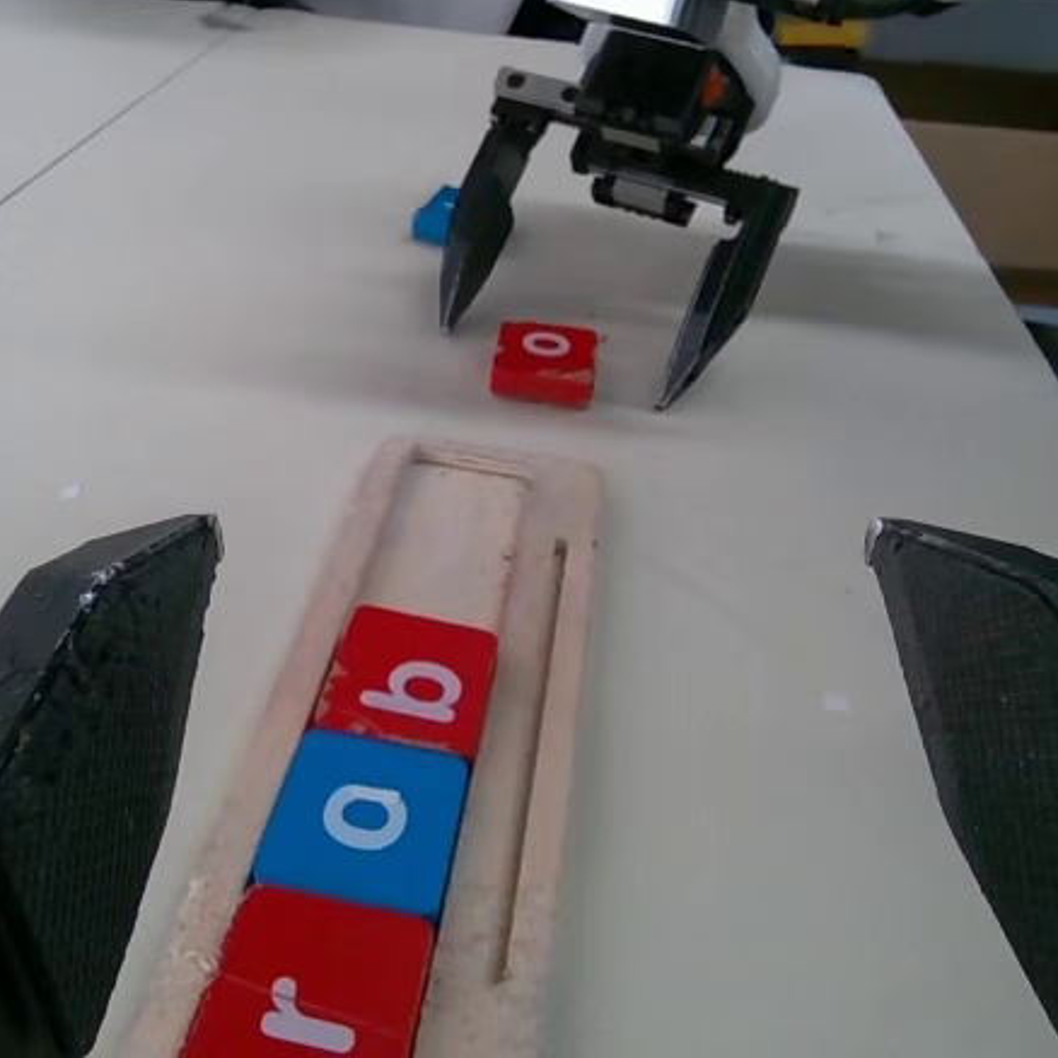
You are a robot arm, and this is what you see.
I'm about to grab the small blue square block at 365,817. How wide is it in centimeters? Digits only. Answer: 3.1
